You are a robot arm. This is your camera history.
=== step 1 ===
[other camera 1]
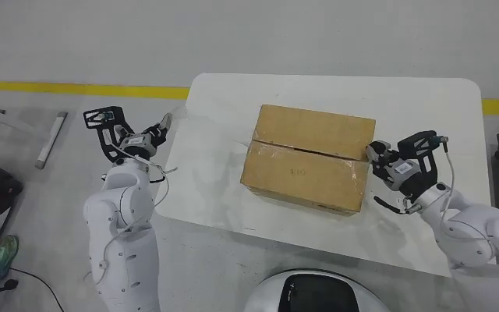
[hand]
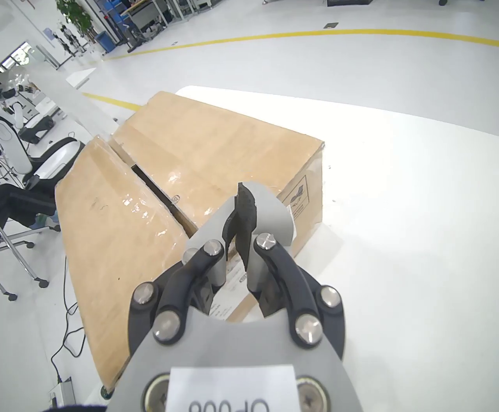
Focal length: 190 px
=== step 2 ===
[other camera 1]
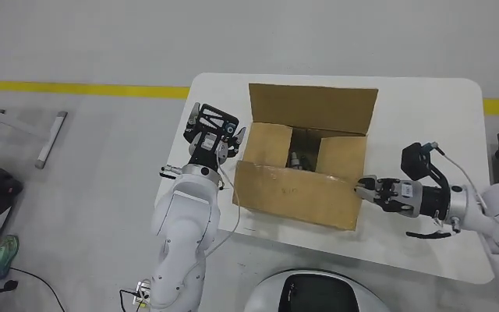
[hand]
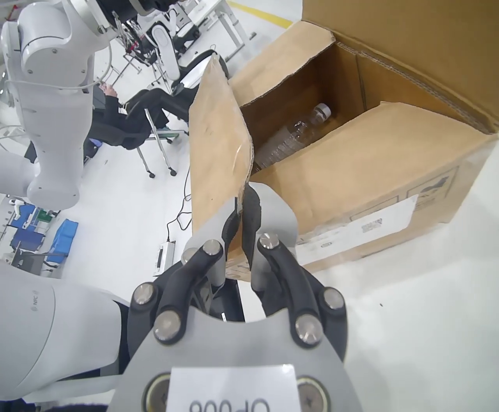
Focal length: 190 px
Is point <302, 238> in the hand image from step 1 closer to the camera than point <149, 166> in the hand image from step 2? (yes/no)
Yes.
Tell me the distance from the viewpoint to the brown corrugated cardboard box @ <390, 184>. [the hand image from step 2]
Approximately 4.9 inches.
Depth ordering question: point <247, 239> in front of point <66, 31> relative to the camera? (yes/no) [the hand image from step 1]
Yes.
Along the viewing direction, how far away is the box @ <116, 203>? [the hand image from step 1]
Approximately 8.0 inches.
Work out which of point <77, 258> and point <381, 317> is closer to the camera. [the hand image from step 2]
Point <381, 317>.
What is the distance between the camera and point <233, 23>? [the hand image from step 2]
Approximately 63.8 inches.
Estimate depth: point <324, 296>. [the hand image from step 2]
Approximately 2.7 inches.
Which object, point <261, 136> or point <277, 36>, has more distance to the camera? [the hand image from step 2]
Point <277, 36>.
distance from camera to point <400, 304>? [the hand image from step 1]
Approximately 7.7 inches.
